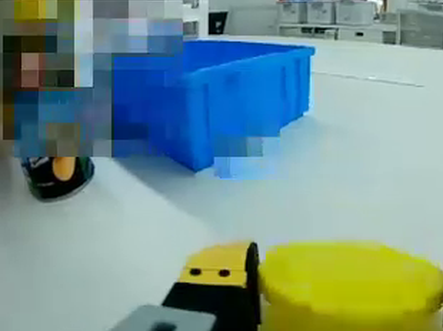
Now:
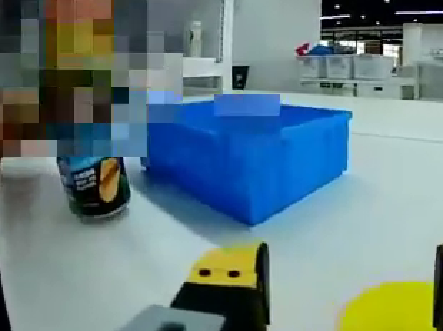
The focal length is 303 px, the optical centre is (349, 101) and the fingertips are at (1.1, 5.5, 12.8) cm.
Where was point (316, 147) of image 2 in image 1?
[276, 86]
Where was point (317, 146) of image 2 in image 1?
[277, 84]
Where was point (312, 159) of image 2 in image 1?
[271, 98]
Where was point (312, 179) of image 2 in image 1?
[272, 120]
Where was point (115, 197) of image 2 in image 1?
[73, 175]
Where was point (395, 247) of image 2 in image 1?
[358, 196]
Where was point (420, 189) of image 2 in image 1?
[388, 133]
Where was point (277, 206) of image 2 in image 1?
[230, 150]
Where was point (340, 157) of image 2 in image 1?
[302, 96]
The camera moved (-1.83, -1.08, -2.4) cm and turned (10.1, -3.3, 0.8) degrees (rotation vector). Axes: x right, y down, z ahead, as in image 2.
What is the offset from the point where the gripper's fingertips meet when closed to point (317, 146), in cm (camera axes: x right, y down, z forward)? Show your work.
Same point in image 1: (277, 84)
Lens distortion: too large to triangulate
Estimated depth ≈ 28.6 cm
Right of the camera = (x − centre x) × depth ÷ focal length = (317 − 349) × 28.6 ÷ 303 = -3.0 cm
Down from the camera = (y − centre y) × depth ÷ focal length = (146 − 101) × 28.6 ÷ 303 = 4.2 cm
Offset = (right, down, depth) − fingertips = (-3.0, 4.2, 28.6) − (1.1, 5.5, 12.8) = (-4.1, -1.3, 15.8) cm
If I closed now, would that point be between the fingertips? no
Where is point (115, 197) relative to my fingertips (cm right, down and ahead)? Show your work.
Same point in image 1: (73, 175)
Lens distortion: too large to triangulate
Estimated depth ≈ 18.2 cm
Right of the camera ≈ -19.1 cm
Down from the camera ≈ 7.8 cm
Offset = (right, down, depth) − fingertips = (-19.1, 7.8, 18.2) − (1.1, 5.5, 12.8) = (-20.2, 2.3, 5.4) cm
If I closed now, would that point be between the fingertips? no
